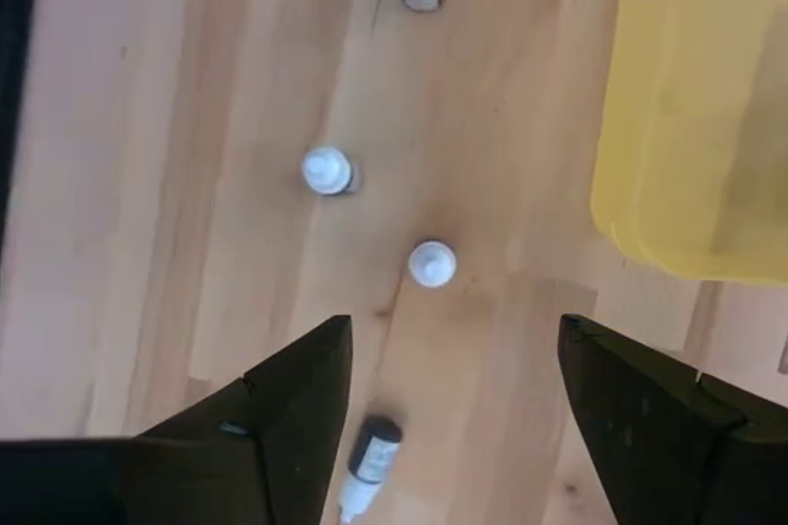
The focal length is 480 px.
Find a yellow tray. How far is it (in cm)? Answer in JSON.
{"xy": [736, 107], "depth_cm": 20.5}
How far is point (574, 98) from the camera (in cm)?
20.7
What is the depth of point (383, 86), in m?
0.210
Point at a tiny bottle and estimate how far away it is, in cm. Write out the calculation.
Pixel: (383, 435)
Endpoints: (348, 463), (384, 478)
Apparent size = √((384 − 348)² + (478 − 463)²) = 39 px
Physical size ≈ 1.7 cm
Depth = focal length × physical size ÷ apparent size = 480 × 1.7 ÷ 39 = 20.9 cm
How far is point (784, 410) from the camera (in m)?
0.066
